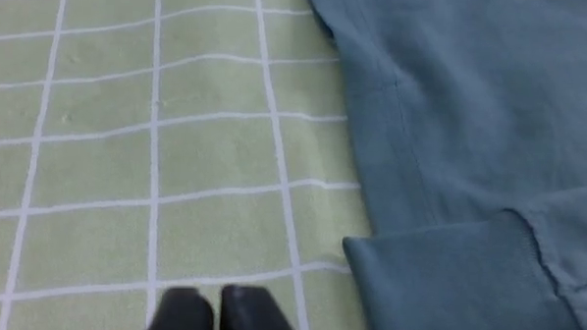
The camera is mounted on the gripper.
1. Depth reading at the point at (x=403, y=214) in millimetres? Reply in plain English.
The distance from the camera to the point at (x=403, y=214) comes out to 310 mm.
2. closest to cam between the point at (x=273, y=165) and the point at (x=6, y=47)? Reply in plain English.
Of the point at (x=273, y=165) and the point at (x=6, y=47), the shallower in depth is the point at (x=273, y=165).
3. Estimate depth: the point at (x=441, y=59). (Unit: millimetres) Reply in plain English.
Measured from the camera, the point at (x=441, y=59) is 375 mm away.
